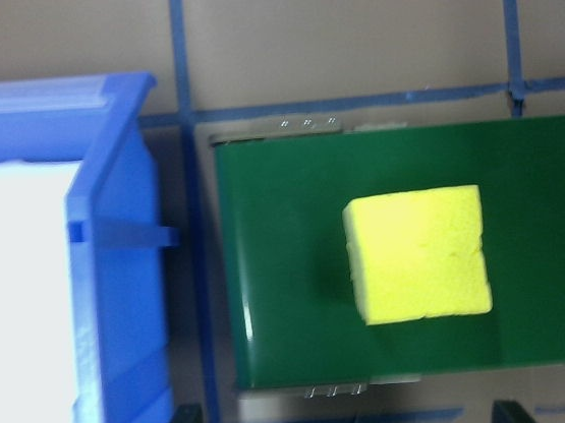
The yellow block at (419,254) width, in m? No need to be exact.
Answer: 0.07 m.
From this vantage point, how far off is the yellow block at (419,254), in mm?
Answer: 256 mm.
